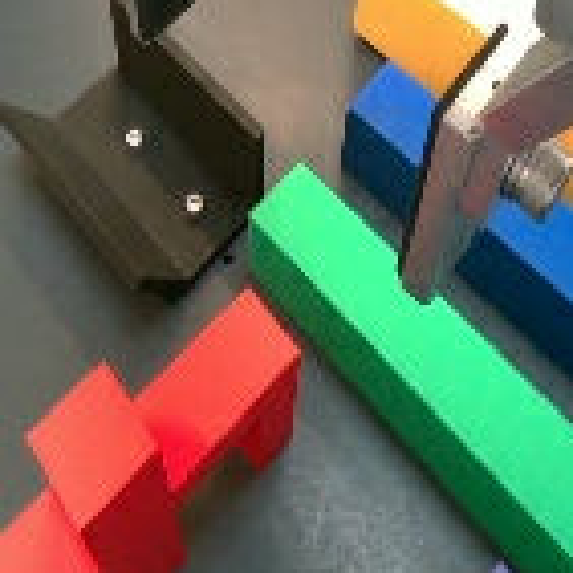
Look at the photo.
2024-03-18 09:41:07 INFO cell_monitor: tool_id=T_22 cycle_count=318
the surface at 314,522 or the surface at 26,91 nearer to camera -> The surface at 314,522
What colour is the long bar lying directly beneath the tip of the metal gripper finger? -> Green
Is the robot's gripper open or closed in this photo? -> Open
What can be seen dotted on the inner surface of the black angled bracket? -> Two shiny, round silver screw heads are set into its surface.
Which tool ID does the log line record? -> T_22
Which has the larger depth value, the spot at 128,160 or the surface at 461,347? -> The spot at 128,160
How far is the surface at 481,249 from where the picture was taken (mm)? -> Approx. 321 mm
